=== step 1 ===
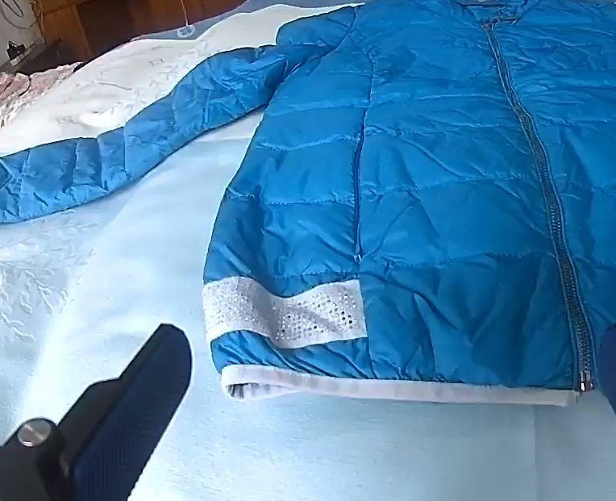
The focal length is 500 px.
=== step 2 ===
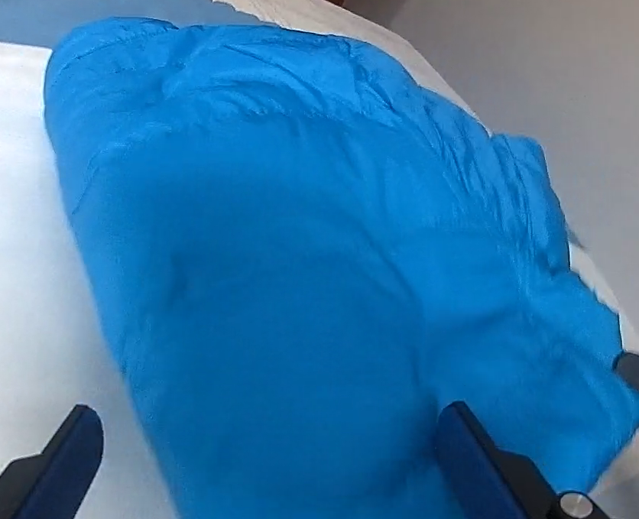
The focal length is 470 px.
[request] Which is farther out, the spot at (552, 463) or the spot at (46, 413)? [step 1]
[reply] The spot at (46, 413)
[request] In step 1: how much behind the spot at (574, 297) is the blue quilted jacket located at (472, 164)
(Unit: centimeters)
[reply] 7.9 centimeters
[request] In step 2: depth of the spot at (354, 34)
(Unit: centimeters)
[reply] 81.1 centimeters
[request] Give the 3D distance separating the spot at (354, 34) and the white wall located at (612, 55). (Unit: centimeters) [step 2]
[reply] 85.3 centimeters
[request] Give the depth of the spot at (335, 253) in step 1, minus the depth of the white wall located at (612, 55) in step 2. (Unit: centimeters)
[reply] -75.0 centimeters
